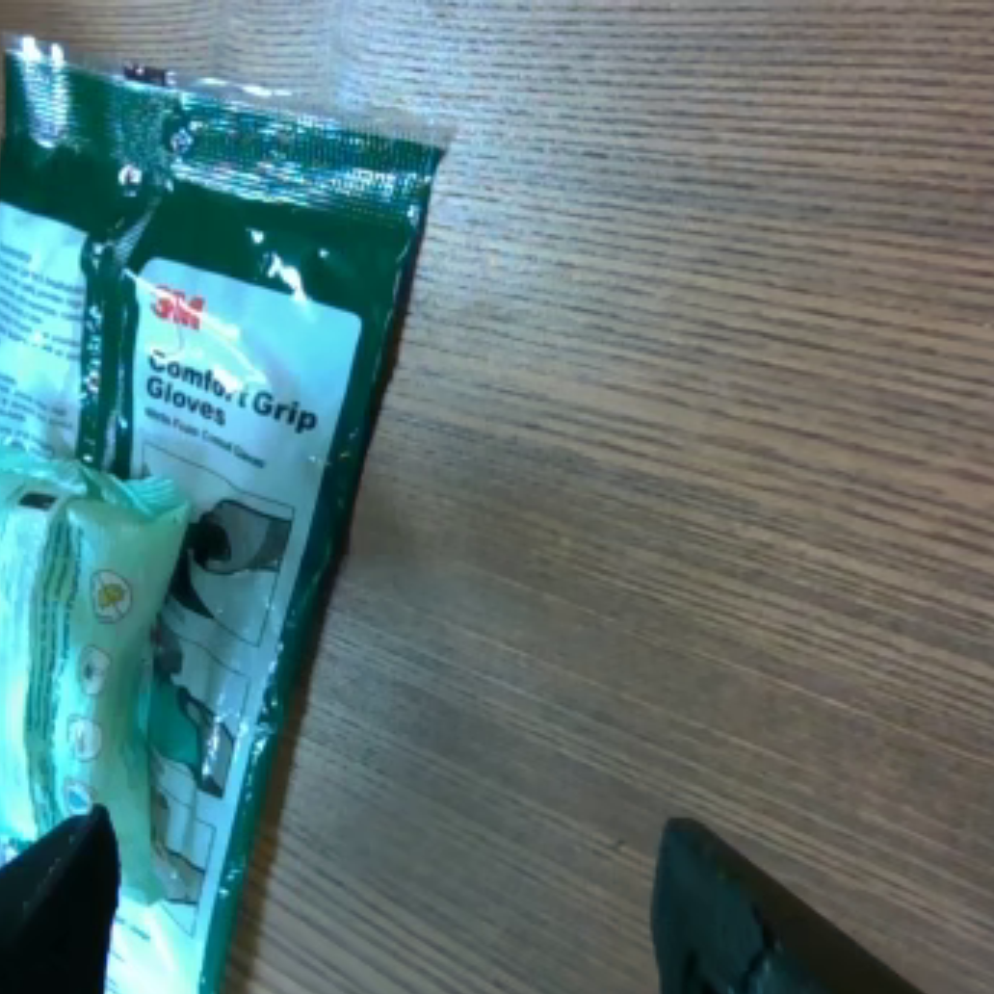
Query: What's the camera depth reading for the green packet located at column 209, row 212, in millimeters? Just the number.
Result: 227
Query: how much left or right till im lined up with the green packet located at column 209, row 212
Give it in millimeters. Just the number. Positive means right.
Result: -43
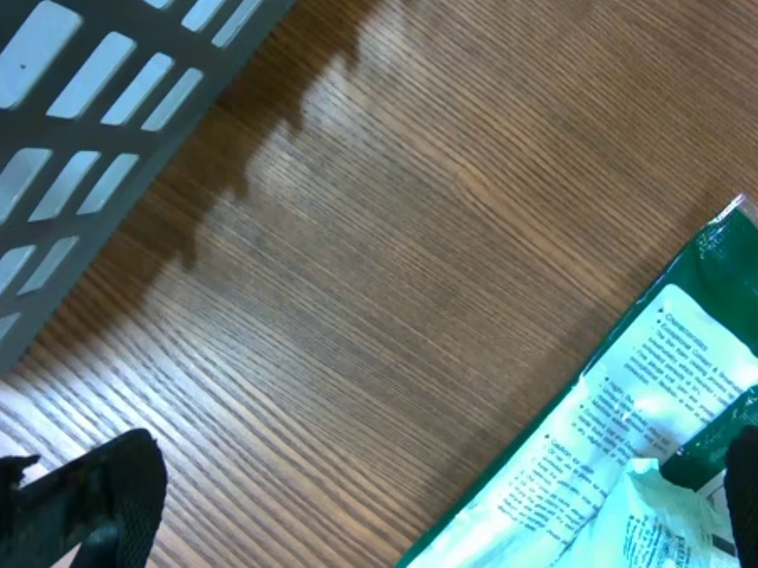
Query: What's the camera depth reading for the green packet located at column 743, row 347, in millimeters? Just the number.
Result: 221
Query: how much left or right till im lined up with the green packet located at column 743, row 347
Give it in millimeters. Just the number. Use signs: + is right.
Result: 120
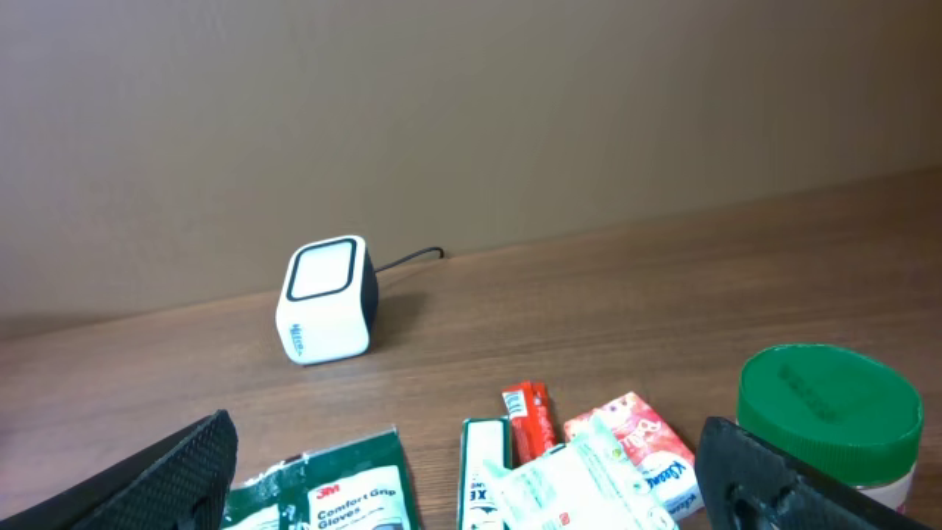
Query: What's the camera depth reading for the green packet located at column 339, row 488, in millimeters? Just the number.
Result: 312
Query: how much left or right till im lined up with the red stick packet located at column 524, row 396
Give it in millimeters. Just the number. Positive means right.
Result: 42
